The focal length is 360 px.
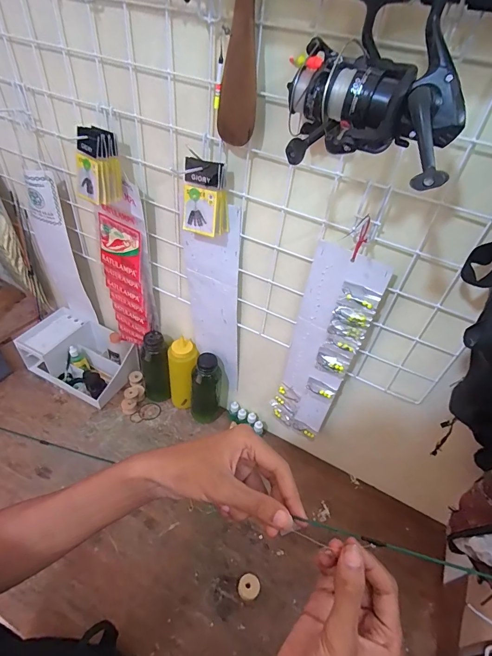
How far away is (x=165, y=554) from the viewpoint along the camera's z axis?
61.4cm

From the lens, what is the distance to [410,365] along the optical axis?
51.5 centimetres

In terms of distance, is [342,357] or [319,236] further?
[342,357]

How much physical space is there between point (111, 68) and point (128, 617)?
0.803 m

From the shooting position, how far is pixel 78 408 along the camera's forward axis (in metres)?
0.793

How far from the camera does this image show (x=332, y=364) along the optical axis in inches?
21.51

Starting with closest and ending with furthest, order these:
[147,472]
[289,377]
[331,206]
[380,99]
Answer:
1. [380,99]
2. [147,472]
3. [331,206]
4. [289,377]

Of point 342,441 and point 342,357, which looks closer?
point 342,357

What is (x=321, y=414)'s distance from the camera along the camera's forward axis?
25.50 inches

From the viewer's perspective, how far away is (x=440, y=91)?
251 millimetres

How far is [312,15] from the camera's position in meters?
0.339

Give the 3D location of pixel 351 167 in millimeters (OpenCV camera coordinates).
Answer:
(120, -182, 404)

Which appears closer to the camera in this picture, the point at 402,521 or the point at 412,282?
the point at 412,282

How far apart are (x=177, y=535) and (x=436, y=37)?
73.8 cm

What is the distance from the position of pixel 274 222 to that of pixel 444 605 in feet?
2.786

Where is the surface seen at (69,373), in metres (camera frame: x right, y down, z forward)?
(-0.414, 0.107, 0.834)

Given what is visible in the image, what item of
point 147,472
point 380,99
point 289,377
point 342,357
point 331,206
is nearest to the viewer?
point 380,99

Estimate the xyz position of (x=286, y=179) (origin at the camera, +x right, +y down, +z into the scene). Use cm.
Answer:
(5.0, -18.6, 44.5)

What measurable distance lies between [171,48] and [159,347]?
0.489 metres

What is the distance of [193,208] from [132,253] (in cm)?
18.8

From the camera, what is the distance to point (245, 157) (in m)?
0.451

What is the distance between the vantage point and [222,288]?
593mm

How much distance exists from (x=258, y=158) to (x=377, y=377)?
365mm
